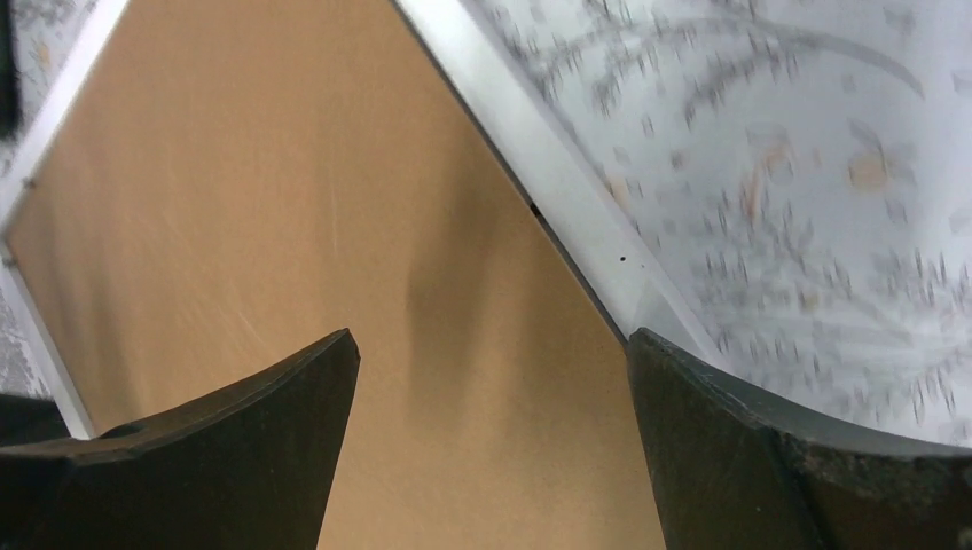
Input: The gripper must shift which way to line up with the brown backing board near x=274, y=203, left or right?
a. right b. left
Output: b. left
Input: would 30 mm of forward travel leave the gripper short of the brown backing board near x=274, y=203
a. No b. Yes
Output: b. Yes
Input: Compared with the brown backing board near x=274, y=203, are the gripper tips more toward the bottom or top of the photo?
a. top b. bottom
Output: b. bottom
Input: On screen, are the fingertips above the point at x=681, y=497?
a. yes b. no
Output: a. yes
